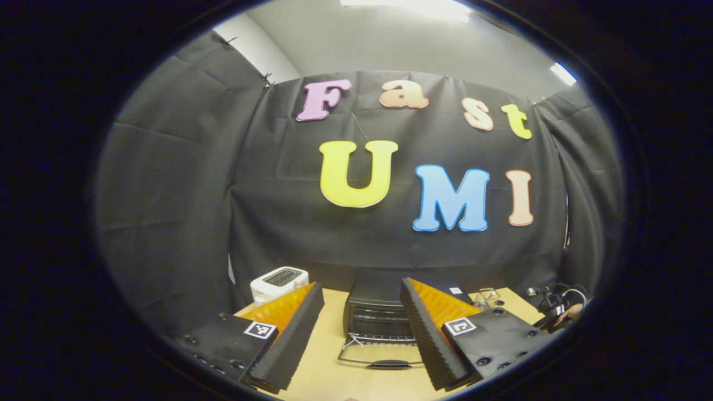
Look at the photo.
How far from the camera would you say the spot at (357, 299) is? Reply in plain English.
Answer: 0.389 m.
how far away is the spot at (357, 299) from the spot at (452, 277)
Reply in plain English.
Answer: ~0.350 m
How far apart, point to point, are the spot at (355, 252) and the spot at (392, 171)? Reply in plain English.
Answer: They're about 0.421 m apart.
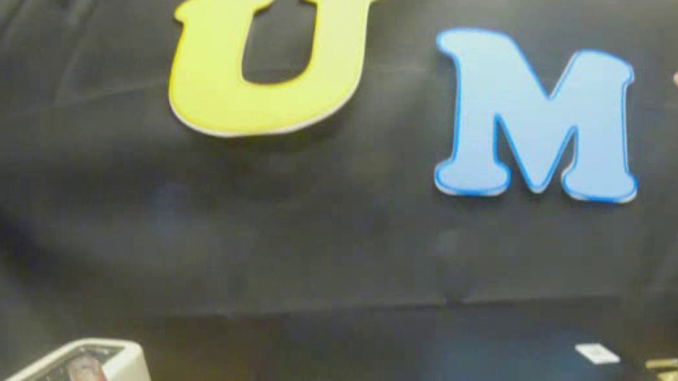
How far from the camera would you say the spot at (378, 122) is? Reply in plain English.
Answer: 0.585 m.
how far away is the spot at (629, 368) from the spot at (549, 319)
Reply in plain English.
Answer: ~0.156 m
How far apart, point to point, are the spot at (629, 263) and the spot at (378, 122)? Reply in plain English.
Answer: They're about 0.476 m apart.
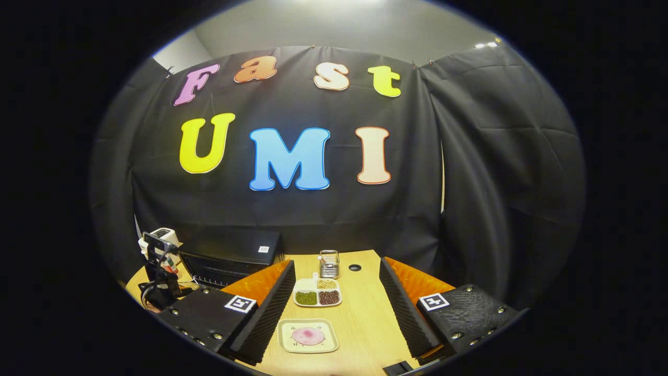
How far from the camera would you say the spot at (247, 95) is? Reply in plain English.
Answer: 0.522 m.
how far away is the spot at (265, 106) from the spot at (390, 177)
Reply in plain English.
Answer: ~0.619 m
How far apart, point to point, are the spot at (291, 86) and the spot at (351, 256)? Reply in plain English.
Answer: They're about 0.874 m apart.
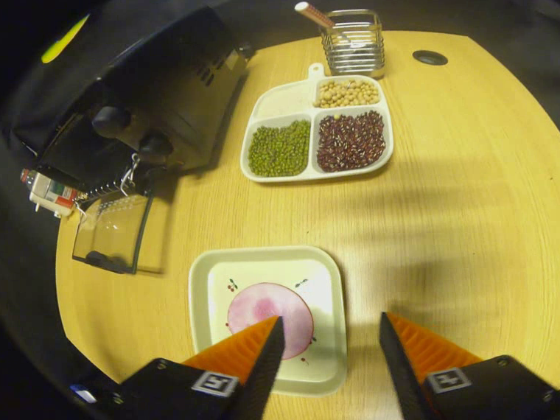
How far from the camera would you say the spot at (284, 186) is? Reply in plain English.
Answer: 0.223 m.
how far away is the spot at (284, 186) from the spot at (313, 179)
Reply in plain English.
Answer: ~0.029 m
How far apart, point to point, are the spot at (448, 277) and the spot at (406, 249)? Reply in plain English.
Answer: They're about 0.043 m apart.
